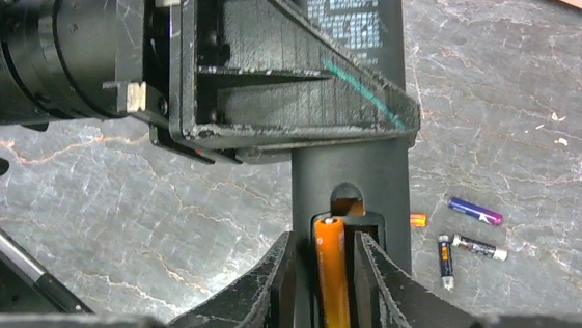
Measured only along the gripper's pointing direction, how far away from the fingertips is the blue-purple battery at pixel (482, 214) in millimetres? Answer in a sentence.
Projected onto the approach axis, the distance from the fingertips to the blue-purple battery at pixel (482, 214) comes to 114 mm.
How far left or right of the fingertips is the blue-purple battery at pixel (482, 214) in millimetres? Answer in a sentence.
The lateral move that lines the hand up with the blue-purple battery at pixel (482, 214) is 128 mm right.
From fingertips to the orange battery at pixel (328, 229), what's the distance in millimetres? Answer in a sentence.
From the end effector fingertips to the orange battery at pixel (328, 229) it is 11 mm.
